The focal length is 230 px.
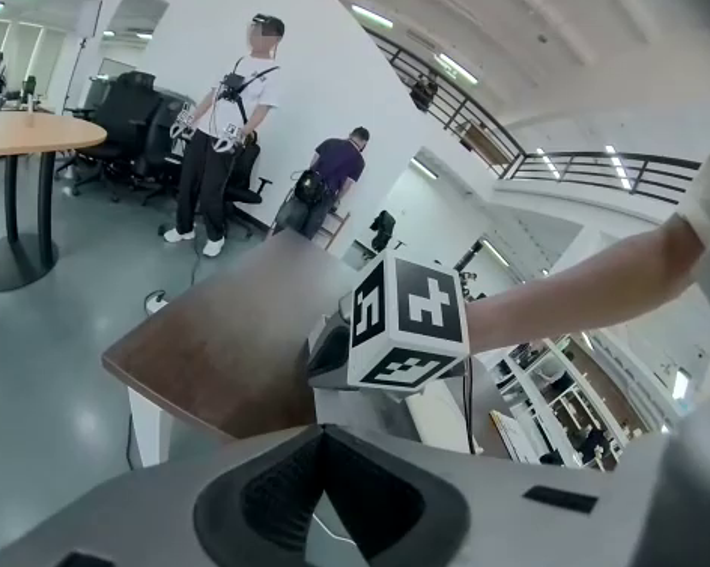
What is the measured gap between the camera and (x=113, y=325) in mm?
767

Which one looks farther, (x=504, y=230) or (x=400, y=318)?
(x=504, y=230)

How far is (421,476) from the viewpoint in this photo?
0.06 metres

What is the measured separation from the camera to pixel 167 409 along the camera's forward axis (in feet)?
0.56

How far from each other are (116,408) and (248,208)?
104.43 inches

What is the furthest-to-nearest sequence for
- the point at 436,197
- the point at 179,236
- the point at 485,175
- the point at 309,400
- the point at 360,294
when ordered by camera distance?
1. the point at 436,197
2. the point at 485,175
3. the point at 179,236
4. the point at 309,400
5. the point at 360,294

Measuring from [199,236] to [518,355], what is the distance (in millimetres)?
3649

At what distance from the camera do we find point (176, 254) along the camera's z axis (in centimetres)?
150.8

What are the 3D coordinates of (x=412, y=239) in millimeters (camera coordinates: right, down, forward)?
(1323, -1003, 5238)

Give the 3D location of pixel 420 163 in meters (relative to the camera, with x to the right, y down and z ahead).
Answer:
(1.417, -2.555, 4.648)

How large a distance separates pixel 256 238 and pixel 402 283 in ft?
9.18

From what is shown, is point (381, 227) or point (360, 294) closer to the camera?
point (360, 294)

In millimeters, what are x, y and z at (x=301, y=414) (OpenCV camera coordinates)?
(-69, 177, 268)

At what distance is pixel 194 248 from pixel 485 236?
5824 millimetres

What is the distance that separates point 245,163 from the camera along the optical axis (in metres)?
2.28

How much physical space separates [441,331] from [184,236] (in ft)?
7.46

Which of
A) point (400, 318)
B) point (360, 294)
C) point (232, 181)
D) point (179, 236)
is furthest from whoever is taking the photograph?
point (232, 181)

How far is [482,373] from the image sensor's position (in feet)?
3.26

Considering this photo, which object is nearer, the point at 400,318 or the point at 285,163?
the point at 400,318

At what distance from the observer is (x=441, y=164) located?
13.936 feet

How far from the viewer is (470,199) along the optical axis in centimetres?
494.7

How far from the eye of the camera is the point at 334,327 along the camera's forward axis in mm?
265

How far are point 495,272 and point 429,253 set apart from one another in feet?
5.89
